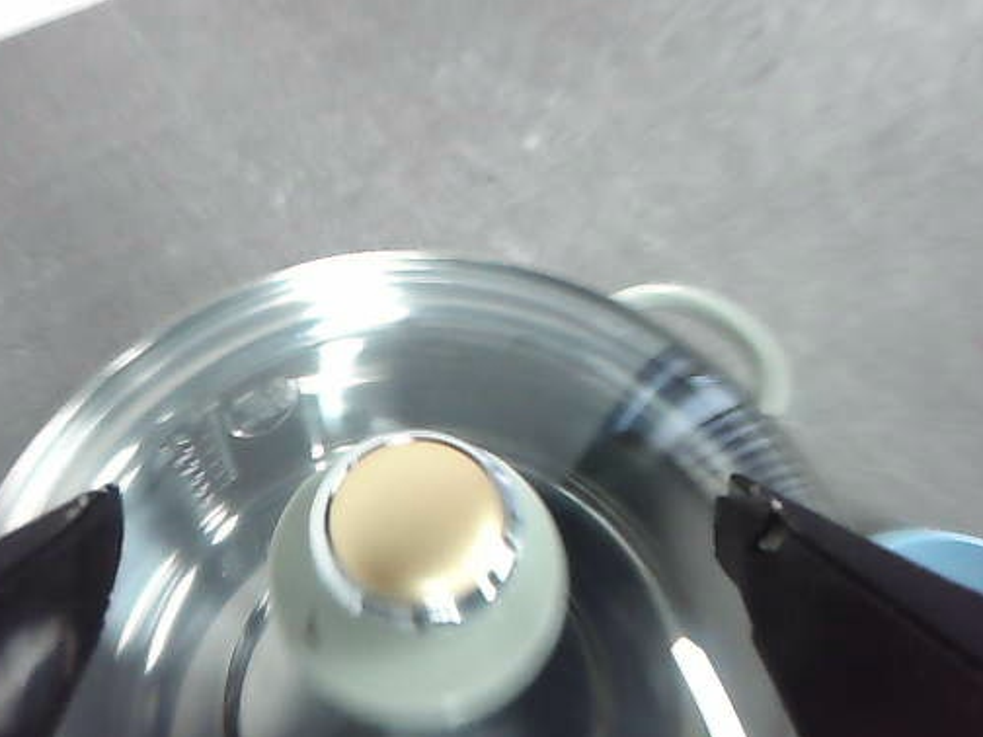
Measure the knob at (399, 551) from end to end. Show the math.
Physical span ≈ 6.4 cm
Endpoints: (342, 458), (496, 707)
Apparent span = √((496 − 342)² + (707 − 458)²) = 293 px
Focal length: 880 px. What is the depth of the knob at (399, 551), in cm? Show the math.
Depth = focal length × physical span ÷ apparent span = 880 × 6.4 ÷ 293 = 19.2 cm
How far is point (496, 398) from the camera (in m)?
0.308
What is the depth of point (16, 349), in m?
0.445
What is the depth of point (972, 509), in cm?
39.5
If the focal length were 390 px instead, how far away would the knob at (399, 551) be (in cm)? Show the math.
Depth = focal length × physical span ÷ apparent span = 390 × 6.4 ÷ 293 = 8.5 cm
